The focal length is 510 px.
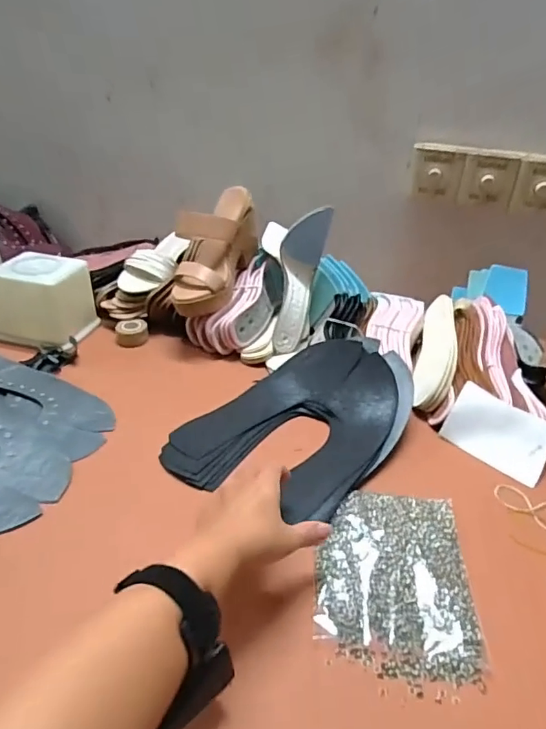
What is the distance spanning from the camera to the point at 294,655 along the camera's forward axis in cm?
40.6

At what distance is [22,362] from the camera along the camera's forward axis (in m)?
0.751

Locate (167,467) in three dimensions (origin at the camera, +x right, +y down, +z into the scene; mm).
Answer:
(-117, 114, 566)

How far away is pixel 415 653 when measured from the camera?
41.0 cm

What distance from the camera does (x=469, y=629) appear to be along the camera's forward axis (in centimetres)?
43.0

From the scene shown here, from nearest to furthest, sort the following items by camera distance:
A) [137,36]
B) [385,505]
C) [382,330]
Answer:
[385,505] < [382,330] < [137,36]

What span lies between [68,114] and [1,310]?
51.8 cm

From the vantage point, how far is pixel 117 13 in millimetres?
1012

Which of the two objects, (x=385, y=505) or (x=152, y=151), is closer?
(x=385, y=505)

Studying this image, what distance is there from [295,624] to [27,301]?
567 millimetres

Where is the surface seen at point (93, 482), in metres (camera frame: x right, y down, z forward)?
(-0.193, 0.127, 0.550)

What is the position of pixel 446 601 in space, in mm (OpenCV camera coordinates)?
(153, 209, 447)

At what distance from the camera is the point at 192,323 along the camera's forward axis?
0.776 meters

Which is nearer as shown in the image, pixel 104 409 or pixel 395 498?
pixel 395 498

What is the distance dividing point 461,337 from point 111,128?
826 mm

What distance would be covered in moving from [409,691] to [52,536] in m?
0.342

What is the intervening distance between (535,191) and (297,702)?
0.799 metres

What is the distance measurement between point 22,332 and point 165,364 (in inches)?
8.77

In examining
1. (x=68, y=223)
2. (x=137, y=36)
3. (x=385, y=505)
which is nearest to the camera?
(x=385, y=505)

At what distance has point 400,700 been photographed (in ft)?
1.268

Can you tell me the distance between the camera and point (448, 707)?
0.386m

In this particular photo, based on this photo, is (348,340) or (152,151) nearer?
(348,340)

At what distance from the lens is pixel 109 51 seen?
1031 millimetres
